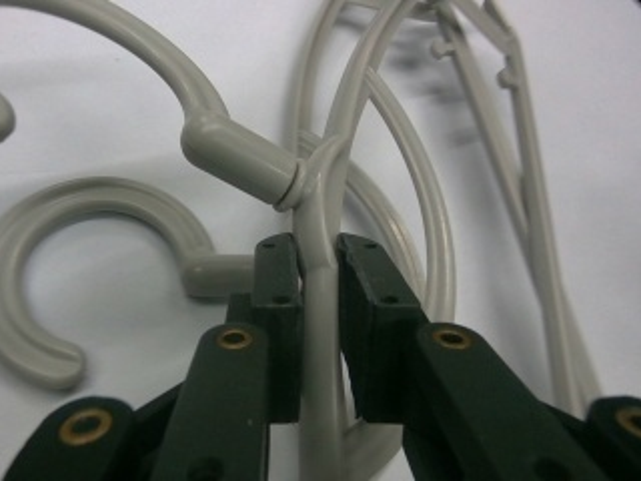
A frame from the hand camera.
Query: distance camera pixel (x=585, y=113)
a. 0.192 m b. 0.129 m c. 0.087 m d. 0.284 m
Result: d. 0.284 m
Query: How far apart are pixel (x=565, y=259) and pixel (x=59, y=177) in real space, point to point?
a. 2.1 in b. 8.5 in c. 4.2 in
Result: b. 8.5 in
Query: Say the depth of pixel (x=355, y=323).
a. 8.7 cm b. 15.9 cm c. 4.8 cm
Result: a. 8.7 cm
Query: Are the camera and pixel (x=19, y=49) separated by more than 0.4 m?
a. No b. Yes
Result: a. No
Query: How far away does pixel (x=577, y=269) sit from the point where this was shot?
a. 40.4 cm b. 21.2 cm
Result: b. 21.2 cm
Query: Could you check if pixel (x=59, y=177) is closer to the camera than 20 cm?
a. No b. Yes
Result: b. Yes
